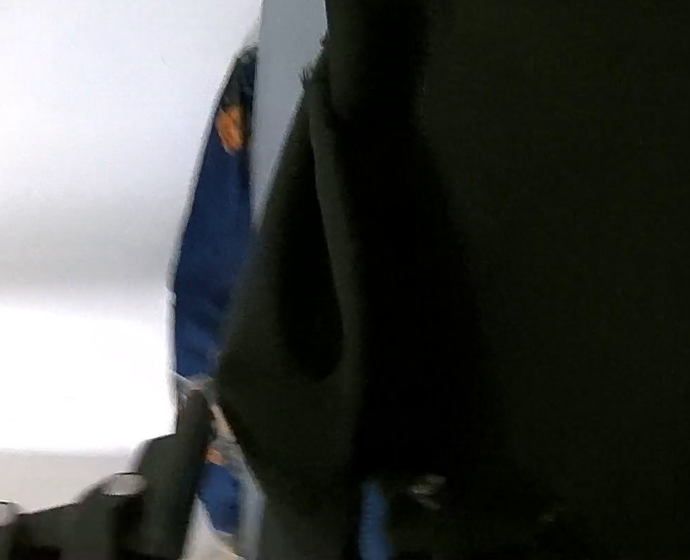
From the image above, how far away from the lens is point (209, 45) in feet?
1.666

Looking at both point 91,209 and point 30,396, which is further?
point 30,396

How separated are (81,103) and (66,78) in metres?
0.046

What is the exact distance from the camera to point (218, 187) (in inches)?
20.97

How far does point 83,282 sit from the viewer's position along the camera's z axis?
60.6 centimetres

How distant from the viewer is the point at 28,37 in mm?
418

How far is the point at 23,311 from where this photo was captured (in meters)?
0.595

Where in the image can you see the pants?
(555, 250)

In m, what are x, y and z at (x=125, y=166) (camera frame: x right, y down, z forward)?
(-0.313, -0.168, 0.551)

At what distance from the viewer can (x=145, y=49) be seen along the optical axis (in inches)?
19.14

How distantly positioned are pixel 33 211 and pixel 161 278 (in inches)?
9.44

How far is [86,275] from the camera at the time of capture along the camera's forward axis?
60.2 centimetres

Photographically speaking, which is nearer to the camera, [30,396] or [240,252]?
[240,252]

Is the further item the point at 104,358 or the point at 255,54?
the point at 104,358

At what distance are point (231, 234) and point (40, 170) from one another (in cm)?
32.3

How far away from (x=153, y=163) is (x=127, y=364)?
36.6 cm

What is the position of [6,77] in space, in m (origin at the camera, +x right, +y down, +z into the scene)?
(-0.480, -0.306, 0.434)

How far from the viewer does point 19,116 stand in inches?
18.41
